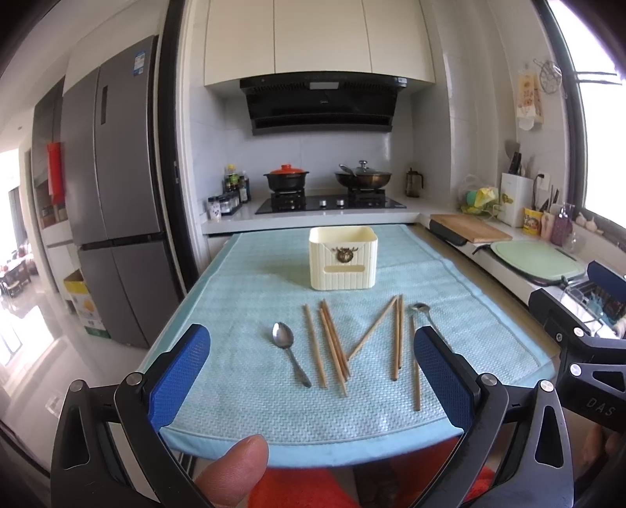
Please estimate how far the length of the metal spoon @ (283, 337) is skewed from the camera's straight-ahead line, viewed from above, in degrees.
30°.
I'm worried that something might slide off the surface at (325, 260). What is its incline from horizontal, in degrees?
89°.
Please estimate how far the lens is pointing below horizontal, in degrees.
23°.
